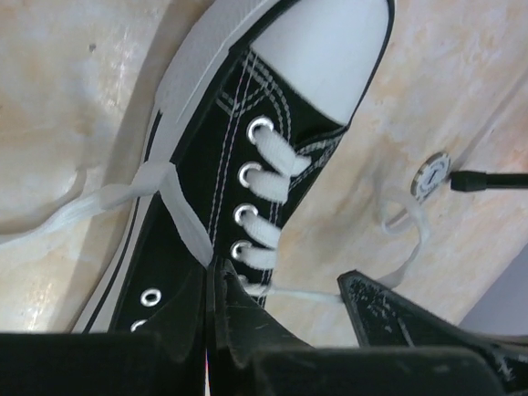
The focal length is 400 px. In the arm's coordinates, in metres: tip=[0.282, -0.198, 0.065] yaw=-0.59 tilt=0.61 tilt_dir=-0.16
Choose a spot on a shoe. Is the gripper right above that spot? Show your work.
Shoe: at (273, 68)
Going straight down, the gripper lands at: (191, 244)
Error right in the picture ≈ 0.030 m
Error up in the picture ≈ 0.067 m
Picture right, in the arm's axes = (cos(yaw), sin(yaw)) = (cos(-0.59), sin(-0.59)) = (0.831, -0.556)
Picture up, in the arm's axes = (-sin(yaw), cos(yaw)) = (0.556, 0.831)
Move = error right × picture right + error up × picture up = 0.030 × (0.831, -0.556) + 0.067 × (0.556, 0.831) = (0.062, 0.039) m
Goal = tip + move = (0.282, -0.198) + (0.062, 0.039) = (0.344, -0.159) m
Distance to move = √(0.062² + 0.039²) = 0.073 m
Lined up (within 0.02 m)? 0.073 ≥ 0.02, so no
